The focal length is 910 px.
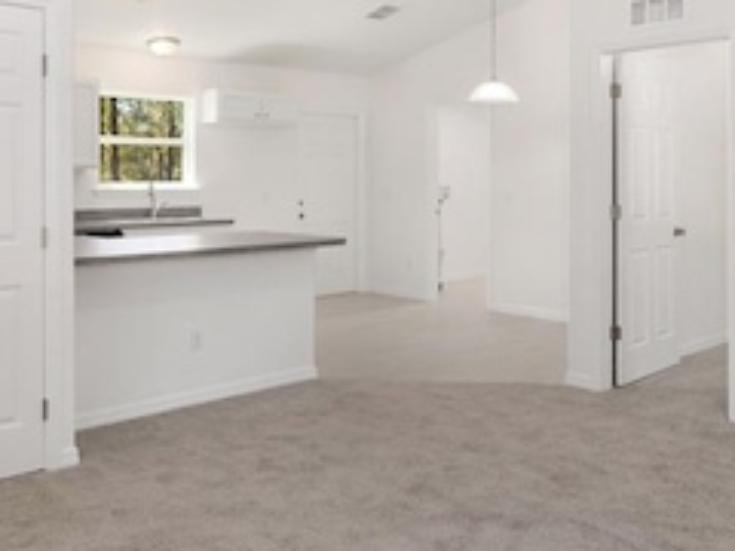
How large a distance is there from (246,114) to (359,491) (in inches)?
218

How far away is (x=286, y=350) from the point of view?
5697 mm

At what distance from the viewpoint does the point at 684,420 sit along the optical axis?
466cm

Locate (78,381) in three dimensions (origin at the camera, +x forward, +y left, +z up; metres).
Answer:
(4.84, 1.42, -0.51)

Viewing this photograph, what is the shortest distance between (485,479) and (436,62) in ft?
19.4

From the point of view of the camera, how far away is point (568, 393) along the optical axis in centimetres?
528

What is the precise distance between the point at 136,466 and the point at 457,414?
64.0 inches

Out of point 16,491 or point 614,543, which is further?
point 16,491

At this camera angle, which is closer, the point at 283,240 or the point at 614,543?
the point at 614,543

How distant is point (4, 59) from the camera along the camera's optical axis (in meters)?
3.92

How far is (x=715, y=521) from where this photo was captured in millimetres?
3357

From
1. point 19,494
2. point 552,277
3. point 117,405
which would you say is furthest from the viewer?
point 552,277

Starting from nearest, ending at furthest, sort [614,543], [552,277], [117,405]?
[614,543]
[117,405]
[552,277]

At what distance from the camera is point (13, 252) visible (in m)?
4.04

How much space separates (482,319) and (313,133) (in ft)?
9.44

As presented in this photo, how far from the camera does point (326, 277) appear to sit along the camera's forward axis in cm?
975

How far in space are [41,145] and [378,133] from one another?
19.8 feet

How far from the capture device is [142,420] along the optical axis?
16.3 ft

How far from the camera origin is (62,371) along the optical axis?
4.23 meters

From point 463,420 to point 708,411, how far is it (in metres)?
1.33

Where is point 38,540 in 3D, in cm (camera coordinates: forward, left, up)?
(347, 113, -91)

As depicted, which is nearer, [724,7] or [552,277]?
[724,7]

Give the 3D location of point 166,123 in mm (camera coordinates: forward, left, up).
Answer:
(8733, 1840, 1457)
